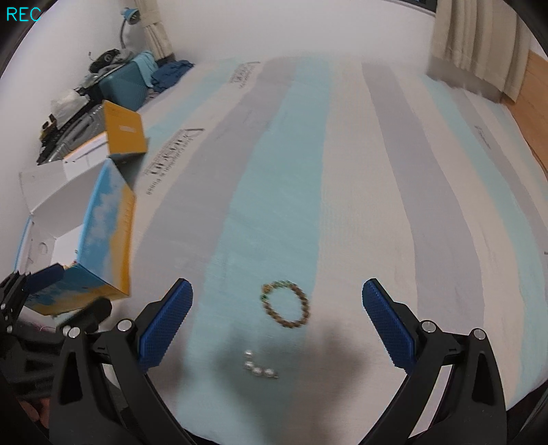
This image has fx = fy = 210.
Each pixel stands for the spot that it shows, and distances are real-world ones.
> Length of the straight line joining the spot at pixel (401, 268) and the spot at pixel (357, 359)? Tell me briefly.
Around 5.5 in, point to point.
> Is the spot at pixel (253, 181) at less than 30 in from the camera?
Yes.
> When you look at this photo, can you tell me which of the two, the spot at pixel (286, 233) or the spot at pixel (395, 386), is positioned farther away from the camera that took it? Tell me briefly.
My answer is the spot at pixel (286, 233).
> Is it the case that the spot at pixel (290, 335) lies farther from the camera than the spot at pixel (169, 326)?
Yes.
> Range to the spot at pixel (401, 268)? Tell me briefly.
Looks like 10.2 in.
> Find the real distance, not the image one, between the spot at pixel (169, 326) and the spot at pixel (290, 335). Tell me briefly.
I get 7.3 in.
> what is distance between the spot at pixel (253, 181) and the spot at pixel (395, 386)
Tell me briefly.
Straight line: 15.5 in.
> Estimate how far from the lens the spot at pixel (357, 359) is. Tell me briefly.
About 7.9 in.
